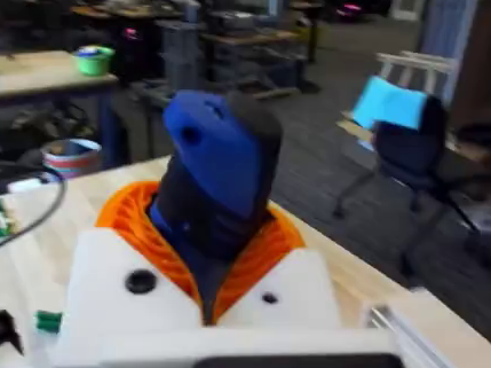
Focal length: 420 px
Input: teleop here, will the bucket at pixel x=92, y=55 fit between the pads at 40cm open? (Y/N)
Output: Y
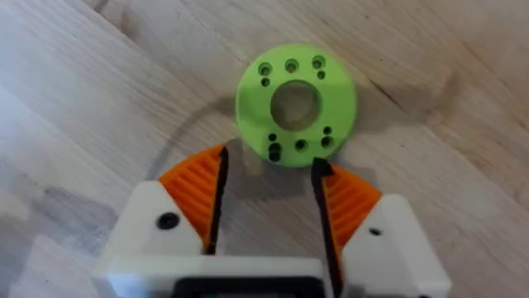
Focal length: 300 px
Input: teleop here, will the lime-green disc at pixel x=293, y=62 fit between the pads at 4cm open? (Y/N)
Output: N
